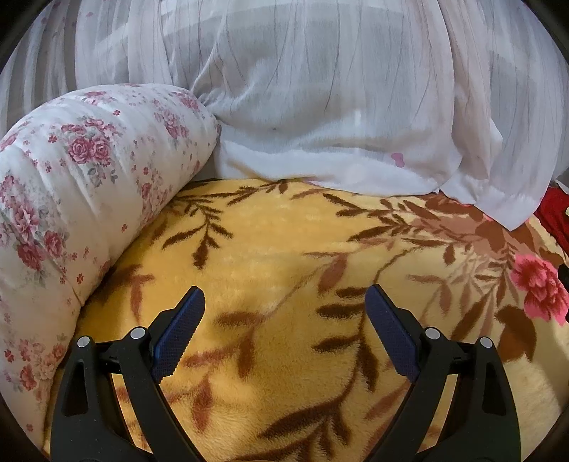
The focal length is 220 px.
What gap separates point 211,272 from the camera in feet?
0.777

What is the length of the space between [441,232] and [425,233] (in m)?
0.036

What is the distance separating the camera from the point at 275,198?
38.7cm

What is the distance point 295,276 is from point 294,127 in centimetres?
30.8

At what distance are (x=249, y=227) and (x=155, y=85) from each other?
377 millimetres

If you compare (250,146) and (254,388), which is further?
(250,146)

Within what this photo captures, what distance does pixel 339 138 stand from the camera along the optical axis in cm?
39.3

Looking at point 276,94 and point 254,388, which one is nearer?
point 254,388

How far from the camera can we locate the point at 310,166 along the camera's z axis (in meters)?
0.418

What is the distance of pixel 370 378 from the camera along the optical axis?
136 millimetres

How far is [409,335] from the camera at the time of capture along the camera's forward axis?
0.068m

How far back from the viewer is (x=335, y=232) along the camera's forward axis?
11.84 inches

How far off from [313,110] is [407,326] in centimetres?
40.1

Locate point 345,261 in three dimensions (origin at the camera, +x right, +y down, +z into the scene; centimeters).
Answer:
(7.0, 3.6, 25.2)

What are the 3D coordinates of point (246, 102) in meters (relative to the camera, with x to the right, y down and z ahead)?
(-0.082, -0.266, 0.392)

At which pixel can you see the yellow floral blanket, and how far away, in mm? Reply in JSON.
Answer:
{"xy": [270, 242], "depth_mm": 288}

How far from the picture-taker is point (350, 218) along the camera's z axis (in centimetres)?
32.6

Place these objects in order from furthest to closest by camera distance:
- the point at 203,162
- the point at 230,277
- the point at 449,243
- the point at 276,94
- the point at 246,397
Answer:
the point at 203,162
the point at 276,94
the point at 449,243
the point at 230,277
the point at 246,397
